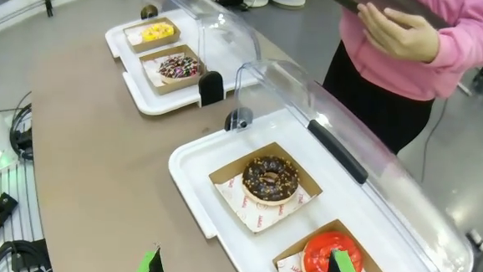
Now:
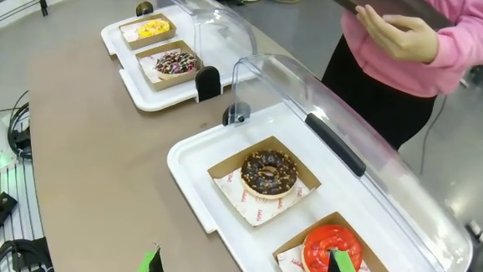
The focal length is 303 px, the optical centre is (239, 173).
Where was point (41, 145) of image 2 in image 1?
[42, 145]
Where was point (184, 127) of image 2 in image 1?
[186, 132]
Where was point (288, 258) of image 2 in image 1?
[288, 265]
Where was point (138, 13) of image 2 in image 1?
[142, 16]
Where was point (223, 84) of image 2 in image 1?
[226, 90]
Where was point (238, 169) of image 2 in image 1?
[239, 175]
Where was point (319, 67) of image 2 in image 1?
[320, 73]
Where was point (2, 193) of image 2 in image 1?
[3, 194]
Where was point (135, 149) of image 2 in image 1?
[137, 152]
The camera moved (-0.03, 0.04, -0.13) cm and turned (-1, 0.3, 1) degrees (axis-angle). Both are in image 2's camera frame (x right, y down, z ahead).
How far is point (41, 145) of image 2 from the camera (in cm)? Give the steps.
In image 1: (42, 145)
Lens distortion: too large to triangulate
Depth by eye ~ 55.5 cm
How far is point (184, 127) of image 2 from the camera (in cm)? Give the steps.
In image 1: (186, 132)
Lens distortion: small
Without the rotation = (186, 132) rotated by (1, -0.3, -1) degrees = (183, 128)
Disparity in x = 183 - 184 = -1 px, too small to triangulate
Depth by eye ~ 59.0 cm
